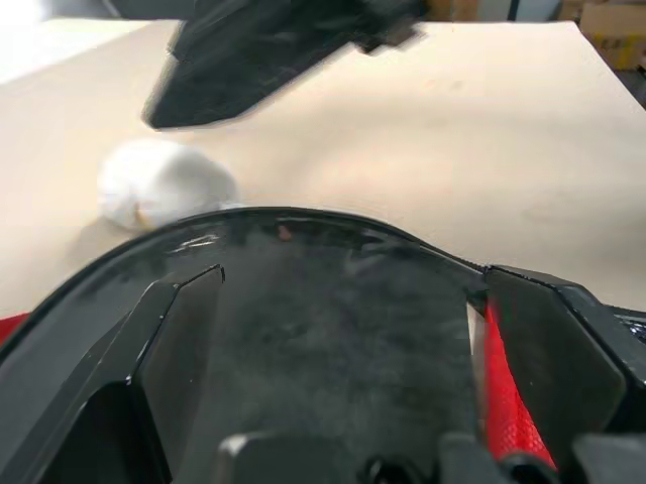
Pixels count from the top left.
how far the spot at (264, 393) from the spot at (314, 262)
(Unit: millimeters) 69
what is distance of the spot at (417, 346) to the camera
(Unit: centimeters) 15.8
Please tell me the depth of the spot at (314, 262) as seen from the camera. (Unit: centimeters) 19.4
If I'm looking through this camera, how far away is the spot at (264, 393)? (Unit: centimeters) 14.6
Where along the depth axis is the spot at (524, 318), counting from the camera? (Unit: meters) 0.084
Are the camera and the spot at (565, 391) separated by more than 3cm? yep
